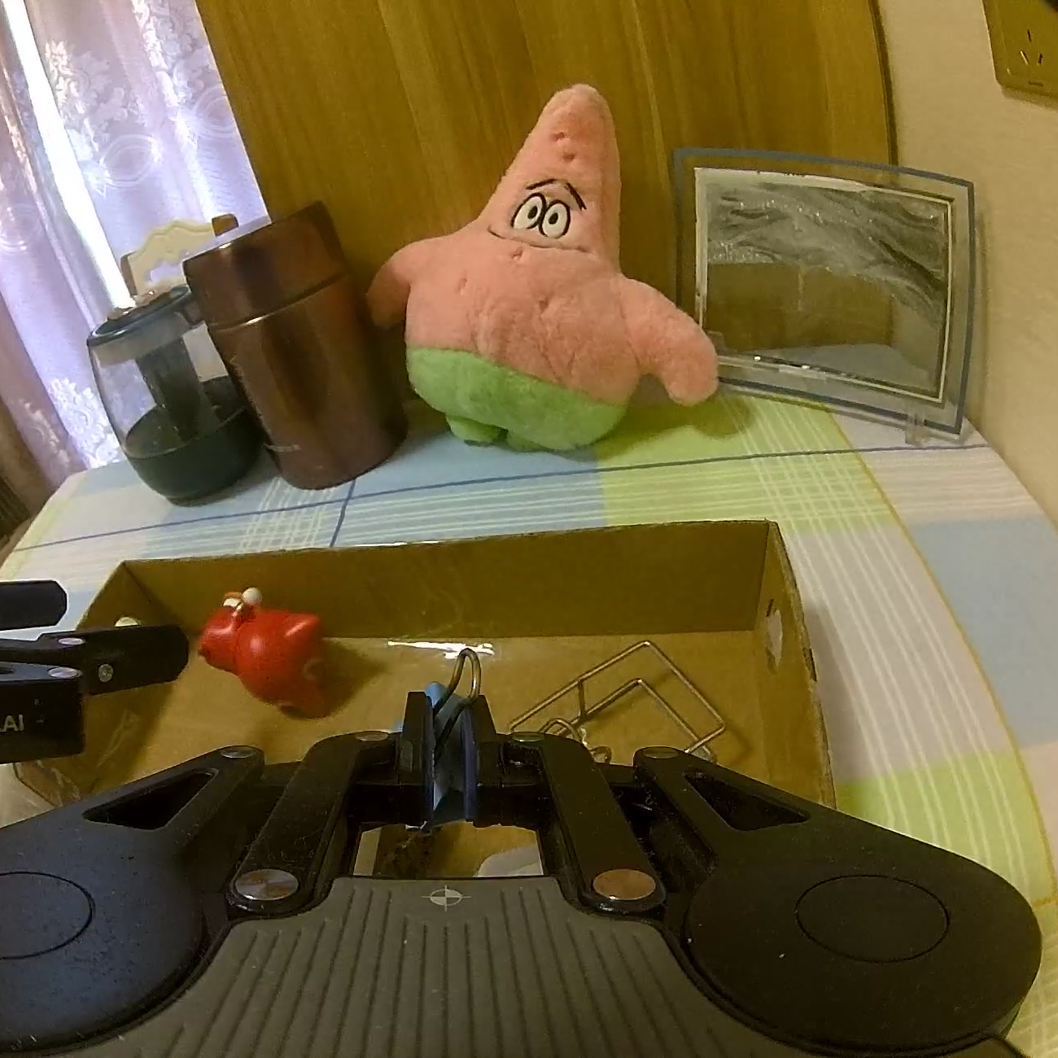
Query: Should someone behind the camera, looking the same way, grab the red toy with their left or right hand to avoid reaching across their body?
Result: Left
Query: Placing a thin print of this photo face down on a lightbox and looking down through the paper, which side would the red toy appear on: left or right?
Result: Right
